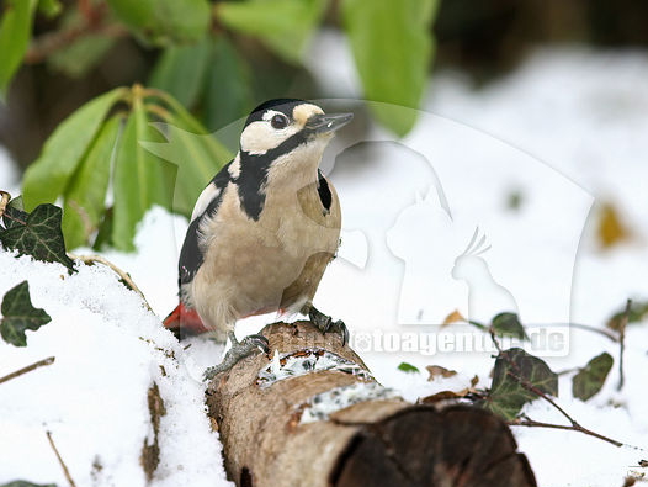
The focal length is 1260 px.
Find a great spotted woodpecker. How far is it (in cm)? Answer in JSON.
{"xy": [263, 229], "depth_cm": 68.6}
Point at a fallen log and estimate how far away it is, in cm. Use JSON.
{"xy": [349, 428], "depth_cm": 56.7}
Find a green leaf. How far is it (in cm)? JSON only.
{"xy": [136, 176], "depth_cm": 82.2}
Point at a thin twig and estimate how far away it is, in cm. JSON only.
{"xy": [564, 414], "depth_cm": 69.6}
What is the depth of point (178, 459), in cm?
62.3
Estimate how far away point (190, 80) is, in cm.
106.8
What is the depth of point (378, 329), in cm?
70.2
